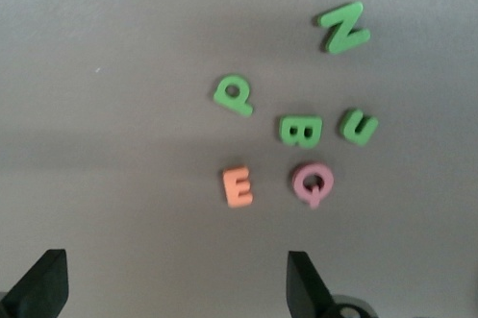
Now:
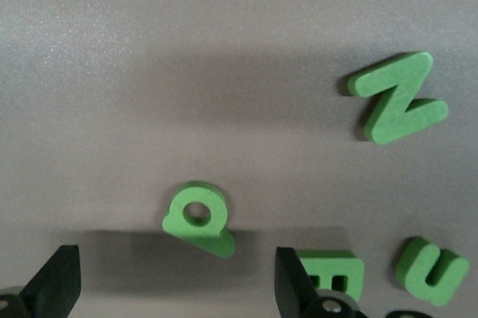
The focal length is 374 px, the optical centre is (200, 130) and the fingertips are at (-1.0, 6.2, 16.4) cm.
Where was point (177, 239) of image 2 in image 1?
[220, 106]
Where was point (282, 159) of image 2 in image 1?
[279, 63]
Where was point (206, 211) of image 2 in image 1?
[237, 91]
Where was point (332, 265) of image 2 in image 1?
[305, 121]
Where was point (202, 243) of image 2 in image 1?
[234, 109]
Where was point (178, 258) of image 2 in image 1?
[220, 118]
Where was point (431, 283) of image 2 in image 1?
[357, 132]
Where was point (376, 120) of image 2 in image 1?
[331, 40]
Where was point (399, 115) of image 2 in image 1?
[344, 38]
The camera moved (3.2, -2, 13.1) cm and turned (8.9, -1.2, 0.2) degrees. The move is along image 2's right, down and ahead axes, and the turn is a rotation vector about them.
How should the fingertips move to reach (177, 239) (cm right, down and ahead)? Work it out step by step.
Same point in image 1: (220, 106)
Lens distortion: small
Without the rotation = (220, 106) rotated by (-8.9, 1.2, -0.2) degrees = (228, 164)
Shift in y = 164 − 239 = -75 px
Pixels from centre = 164 − 130 = 34 px
Depth = (focal length × move down − pixels from centre × move ahead) ÷ shift = (374 × (-2) − 34 × 13.1) ÷ (-75) = (-748 − 445.4) ÷ (-75) = -1193.4 ÷ (-75) = 15.9 cm
Right of the camera = (x − centre x) × depth ÷ focal length = (177 − 200) × 15.9 ÷ 374 = -1.0 cm
Down from the camera = (y − centre y) × depth ÷ focal length = (239 − 130) × 15.9 ÷ 374 = 4.6 cm
Offset = (right, down, depth) − fingertips = (-1.0, 4.6, 15.9) − (-1.0, 6.2, 16.4) = (0.0, -1.6, -0.5) cm
Would closing now pinch that exact spot? maybe
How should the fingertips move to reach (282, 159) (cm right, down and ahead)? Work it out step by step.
Same point in image 1: (279, 63)
Lens distortion: small
Without the rotation = (279, 63) rotated by (-8.9, 1.2, -0.2) degrees = (286, 121)
Shift in y = 121 − 159 = -38 px
Pixels from centre = 121 − 130 = -9 px
Depth = (focal length × move down − pixels from centre × move ahead) ÷ shift = (374 × (-2) − (-9) × 13.1) ÷ (-38) = (-748 − (-117.9)) ÷ (-38) = -630.1 ÷ (-38) = 16.6 cm
Right of the camera = (x − centre x) × depth ÷ focal length = (282 − 200) × 16.6 ÷ 374 = 3.6 cm
Down from the camera = (y − centre y) × depth ÷ focal length = (159 − 130) × 16.6 ÷ 374 = 1.3 cm
Offset = (right, down, depth) − fingertips = (3.6, 1.3, 16.6) − (-1.0, 6.2, 16.4) = (4.6, -4.9, 0.2) cm
Would closing now pinch that exact spot? no
